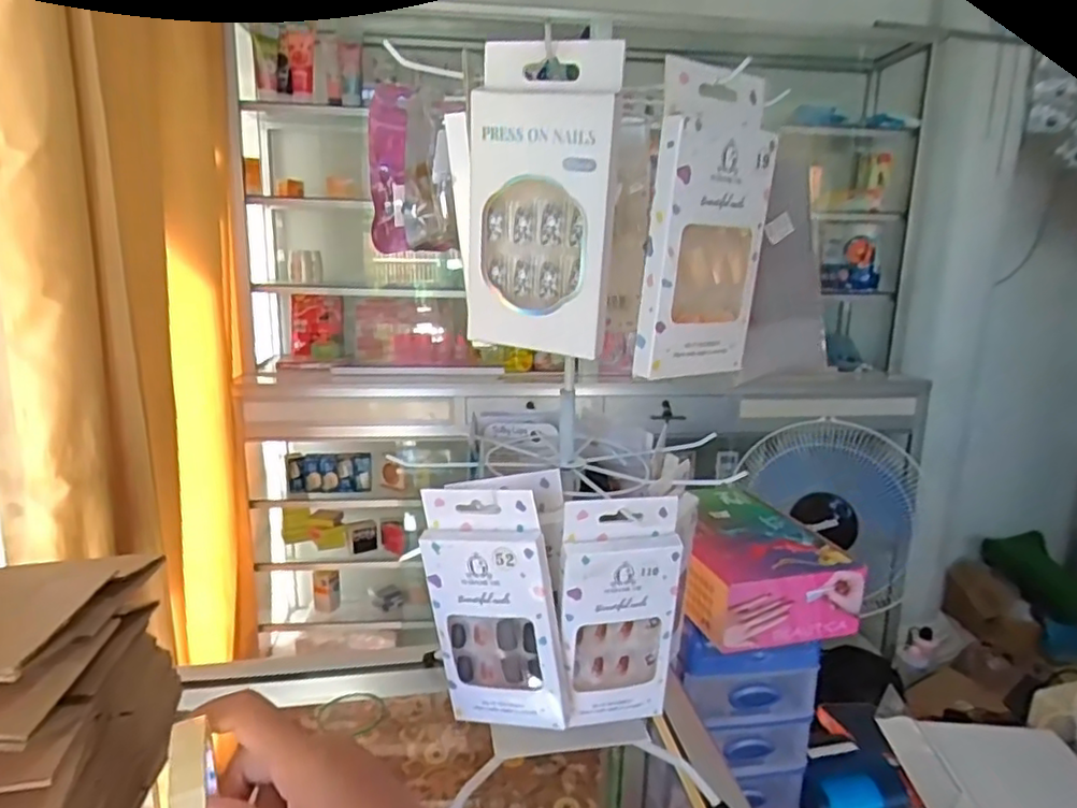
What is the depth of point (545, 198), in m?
0.315
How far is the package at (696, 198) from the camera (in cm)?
33.3
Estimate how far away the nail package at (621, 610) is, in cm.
40.1
